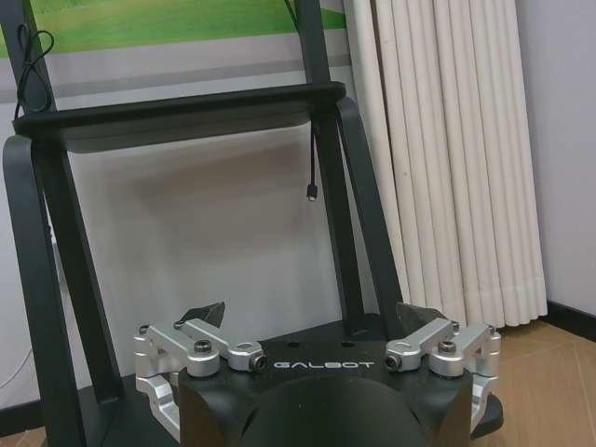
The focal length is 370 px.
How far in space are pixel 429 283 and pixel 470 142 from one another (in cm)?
32.3

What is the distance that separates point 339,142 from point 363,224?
22.1 cm

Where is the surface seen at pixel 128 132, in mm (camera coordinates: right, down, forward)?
(-274, -157, 594)

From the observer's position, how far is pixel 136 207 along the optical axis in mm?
798

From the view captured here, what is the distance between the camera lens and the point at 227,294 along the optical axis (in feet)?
2.828

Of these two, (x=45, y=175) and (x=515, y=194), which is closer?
(x=45, y=175)

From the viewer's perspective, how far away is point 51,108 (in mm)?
606

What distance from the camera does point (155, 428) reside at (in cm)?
59.7

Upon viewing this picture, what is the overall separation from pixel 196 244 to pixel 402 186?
1.553 ft

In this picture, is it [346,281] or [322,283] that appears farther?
[322,283]

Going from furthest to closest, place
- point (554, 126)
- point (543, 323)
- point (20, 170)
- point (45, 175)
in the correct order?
point (543, 323) > point (554, 126) > point (45, 175) > point (20, 170)

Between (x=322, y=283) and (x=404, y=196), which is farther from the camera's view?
(x=322, y=283)

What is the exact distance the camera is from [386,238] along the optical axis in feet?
2.078

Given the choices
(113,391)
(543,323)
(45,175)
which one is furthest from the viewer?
(543,323)

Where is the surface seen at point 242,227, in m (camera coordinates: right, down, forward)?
(-0.123, -0.002, 0.853)

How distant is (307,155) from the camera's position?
0.869 meters

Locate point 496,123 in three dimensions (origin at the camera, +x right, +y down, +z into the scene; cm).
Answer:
(44.5, -23.3, 80.4)

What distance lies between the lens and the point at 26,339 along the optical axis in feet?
2.551

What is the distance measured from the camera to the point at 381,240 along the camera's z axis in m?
0.632

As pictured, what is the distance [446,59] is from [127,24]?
26.66 inches

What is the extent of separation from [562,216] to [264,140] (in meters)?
0.695

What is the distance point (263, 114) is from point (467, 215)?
1.672 ft

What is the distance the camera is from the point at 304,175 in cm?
87.2
